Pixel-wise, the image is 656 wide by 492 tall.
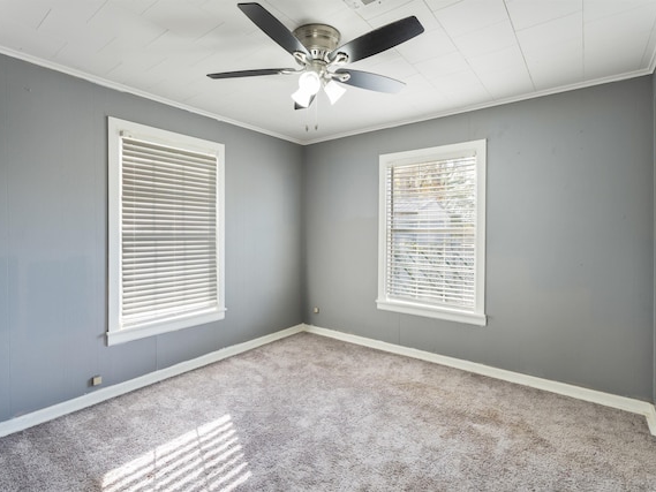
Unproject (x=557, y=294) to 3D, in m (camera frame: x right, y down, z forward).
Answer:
(1.92, 0.41, 3.15)

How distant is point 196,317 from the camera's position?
3581 mm

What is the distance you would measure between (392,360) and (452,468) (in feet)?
5.74

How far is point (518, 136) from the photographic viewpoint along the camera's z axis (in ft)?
10.9

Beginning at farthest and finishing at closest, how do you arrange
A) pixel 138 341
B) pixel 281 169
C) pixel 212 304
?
pixel 281 169 → pixel 212 304 → pixel 138 341

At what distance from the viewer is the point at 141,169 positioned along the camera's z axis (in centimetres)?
315

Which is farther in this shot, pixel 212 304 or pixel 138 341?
pixel 212 304

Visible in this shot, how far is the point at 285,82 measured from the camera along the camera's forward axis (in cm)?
286

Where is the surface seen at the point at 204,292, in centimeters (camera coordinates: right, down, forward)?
(-126, 47, 372)

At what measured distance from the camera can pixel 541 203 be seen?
3216 mm

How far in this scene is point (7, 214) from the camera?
239 centimetres

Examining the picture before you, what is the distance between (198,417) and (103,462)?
653 mm

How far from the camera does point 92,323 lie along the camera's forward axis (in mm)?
2852

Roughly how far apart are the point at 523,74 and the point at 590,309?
6.27 ft

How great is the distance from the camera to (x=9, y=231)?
2404 millimetres

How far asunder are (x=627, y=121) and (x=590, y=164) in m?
0.37

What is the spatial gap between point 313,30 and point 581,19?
1.49 meters

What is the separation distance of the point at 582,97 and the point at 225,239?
3430 millimetres

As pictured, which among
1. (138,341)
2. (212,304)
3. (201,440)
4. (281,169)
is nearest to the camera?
(201,440)

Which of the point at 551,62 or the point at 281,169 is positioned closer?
the point at 551,62

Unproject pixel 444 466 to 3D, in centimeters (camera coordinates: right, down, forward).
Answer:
(67, 127, 215)

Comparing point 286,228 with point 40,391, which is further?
point 286,228

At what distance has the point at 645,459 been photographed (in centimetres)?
224
